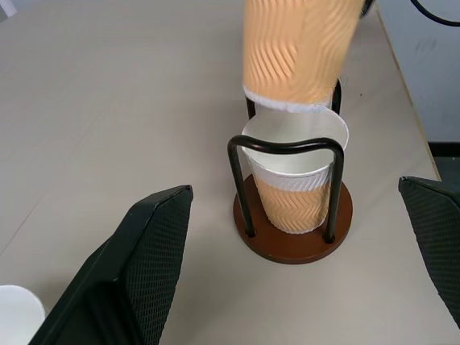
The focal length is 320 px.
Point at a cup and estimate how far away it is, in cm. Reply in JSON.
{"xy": [303, 2], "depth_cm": 14.0}
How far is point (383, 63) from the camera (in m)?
0.431
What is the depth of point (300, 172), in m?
0.209
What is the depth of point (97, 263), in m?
0.062
